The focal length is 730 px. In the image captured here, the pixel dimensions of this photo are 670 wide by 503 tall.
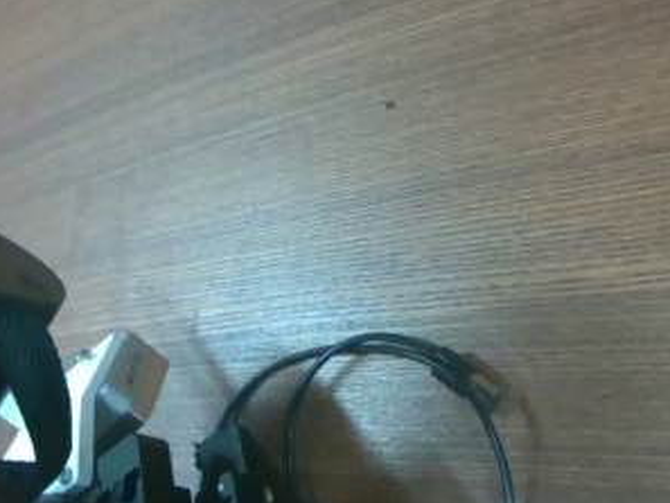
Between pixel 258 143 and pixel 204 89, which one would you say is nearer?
pixel 258 143

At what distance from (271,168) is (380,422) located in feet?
0.465

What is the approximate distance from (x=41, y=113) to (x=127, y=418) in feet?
0.944

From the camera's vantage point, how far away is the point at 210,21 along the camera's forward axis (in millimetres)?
428

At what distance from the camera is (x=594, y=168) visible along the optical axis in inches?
11.06

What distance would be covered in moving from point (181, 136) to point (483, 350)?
0.220m

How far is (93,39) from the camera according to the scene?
0.488 metres

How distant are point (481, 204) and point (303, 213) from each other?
0.092m

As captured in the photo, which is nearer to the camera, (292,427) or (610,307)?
(610,307)

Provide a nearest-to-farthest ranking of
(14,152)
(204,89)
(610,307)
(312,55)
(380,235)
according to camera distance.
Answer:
1. (610,307)
2. (380,235)
3. (312,55)
4. (204,89)
5. (14,152)

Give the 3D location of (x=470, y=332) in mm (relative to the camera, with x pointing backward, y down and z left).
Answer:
(-294, 33, -55)

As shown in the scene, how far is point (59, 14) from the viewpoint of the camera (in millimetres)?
518

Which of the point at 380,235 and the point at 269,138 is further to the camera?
the point at 269,138

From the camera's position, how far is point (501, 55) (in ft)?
1.035

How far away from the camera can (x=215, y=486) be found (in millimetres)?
249

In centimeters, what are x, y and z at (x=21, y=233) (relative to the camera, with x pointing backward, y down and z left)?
(-47.8, -1.2, 19.9)

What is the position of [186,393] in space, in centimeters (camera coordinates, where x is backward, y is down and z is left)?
(-36.9, 7.1, 7.3)

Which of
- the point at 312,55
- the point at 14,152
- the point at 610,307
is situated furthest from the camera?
the point at 14,152

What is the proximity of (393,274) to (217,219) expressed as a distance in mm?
112

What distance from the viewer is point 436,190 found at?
1.043 ft

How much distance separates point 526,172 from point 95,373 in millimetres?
188

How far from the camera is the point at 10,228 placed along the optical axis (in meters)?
0.487

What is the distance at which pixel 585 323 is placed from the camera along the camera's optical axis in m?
0.269
